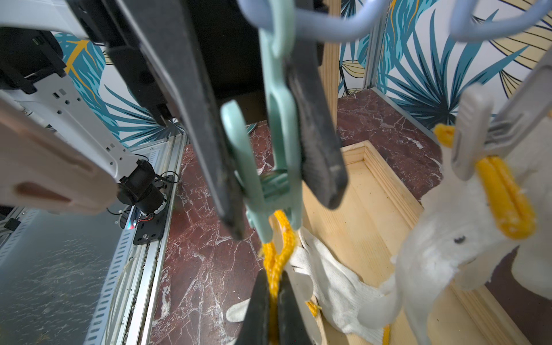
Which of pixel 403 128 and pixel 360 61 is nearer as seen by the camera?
pixel 403 128

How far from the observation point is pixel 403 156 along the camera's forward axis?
1.599 feet

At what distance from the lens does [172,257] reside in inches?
17.35

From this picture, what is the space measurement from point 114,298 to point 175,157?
1.309ft

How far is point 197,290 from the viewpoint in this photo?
384 mm

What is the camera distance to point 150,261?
44.3 centimetres

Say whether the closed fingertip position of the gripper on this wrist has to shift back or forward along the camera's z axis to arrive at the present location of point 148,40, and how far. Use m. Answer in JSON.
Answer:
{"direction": "back", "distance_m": 0.043}

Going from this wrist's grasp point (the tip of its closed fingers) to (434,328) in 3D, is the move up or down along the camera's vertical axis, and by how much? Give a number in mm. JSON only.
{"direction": "down", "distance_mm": 162}

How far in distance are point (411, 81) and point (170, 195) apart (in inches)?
30.25

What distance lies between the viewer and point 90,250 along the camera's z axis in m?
0.49

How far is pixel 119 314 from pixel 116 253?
14.0cm

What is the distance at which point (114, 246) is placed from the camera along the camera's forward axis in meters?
0.48

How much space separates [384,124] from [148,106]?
2.051ft

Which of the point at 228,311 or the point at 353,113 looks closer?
the point at 228,311

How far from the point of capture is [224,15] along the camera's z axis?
7.8 cm

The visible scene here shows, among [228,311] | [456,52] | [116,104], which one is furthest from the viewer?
[116,104]

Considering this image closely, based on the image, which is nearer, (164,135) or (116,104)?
(116,104)

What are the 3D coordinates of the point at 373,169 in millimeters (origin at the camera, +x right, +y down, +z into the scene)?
(239, -1, 454)

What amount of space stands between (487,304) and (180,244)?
535mm

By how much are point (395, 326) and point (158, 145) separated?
821 mm

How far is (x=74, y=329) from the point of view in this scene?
378 mm

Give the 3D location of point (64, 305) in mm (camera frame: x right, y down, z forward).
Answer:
(-439, 269, 411)

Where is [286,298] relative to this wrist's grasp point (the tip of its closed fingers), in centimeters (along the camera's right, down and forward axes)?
(0.5, -0.5, -2.1)

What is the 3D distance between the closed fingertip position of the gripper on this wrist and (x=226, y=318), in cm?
32.6

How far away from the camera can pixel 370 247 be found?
0.36m

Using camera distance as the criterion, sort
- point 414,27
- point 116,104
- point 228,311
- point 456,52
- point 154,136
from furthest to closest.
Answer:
1. point 154,136
2. point 116,104
3. point 414,27
4. point 456,52
5. point 228,311

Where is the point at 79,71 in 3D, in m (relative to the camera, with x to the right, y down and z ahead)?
(-0.562, -0.269, 0.566)
